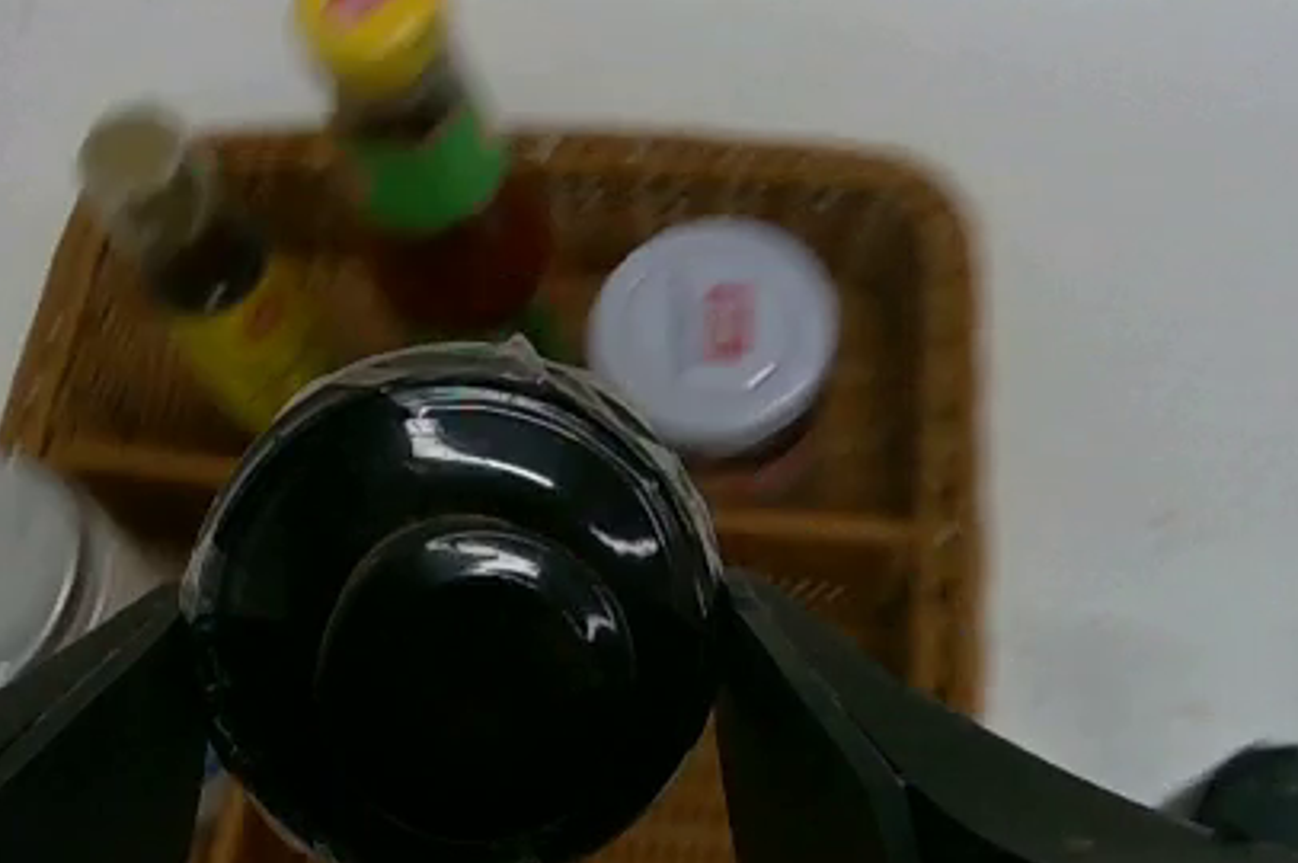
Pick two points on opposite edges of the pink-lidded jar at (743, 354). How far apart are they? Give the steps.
Actual size ≈ 6.4 cm
Opposite edges: (643, 246), (810, 427)
Size in pixels = √((810 − 643)² + (427 − 246)²) = 246 px
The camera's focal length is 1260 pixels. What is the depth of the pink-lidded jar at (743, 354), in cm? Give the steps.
Distance = focal length × actual size / size in pixels = 1260 × 6.4 / 246 = 32.8 cm
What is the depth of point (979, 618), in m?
0.322
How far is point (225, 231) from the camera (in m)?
0.330
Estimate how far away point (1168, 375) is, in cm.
40.7
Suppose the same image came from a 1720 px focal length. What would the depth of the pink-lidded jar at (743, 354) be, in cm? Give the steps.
Distance = focal length × actual size / size in pixels = 1720 × 6.4 / 246 = 44.7 cm
